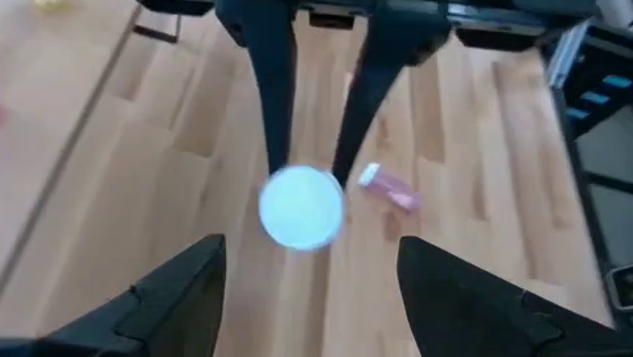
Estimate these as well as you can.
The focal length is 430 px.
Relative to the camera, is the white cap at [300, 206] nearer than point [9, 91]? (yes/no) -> Yes.
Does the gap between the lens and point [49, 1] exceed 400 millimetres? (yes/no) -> No.
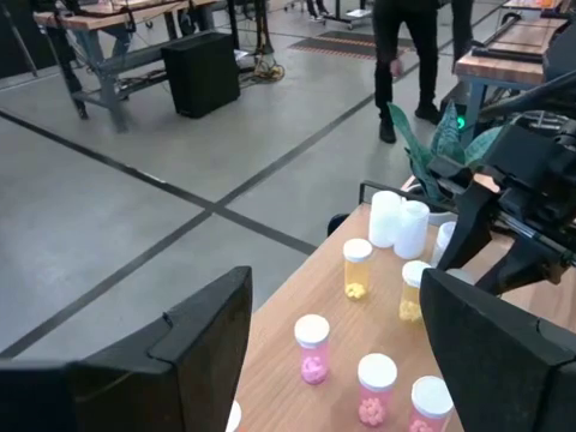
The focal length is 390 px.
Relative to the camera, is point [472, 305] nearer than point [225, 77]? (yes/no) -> Yes.
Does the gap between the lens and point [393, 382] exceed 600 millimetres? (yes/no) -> No.
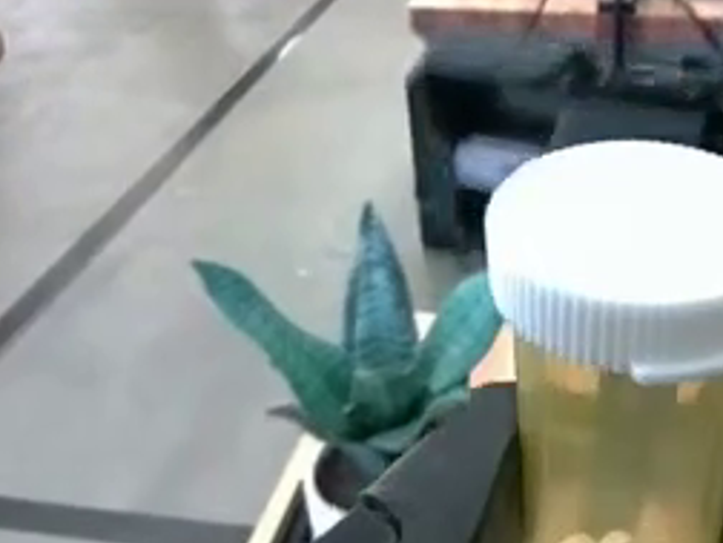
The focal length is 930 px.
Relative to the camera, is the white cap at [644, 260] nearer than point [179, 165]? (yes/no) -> Yes.
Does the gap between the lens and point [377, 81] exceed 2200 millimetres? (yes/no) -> Yes.
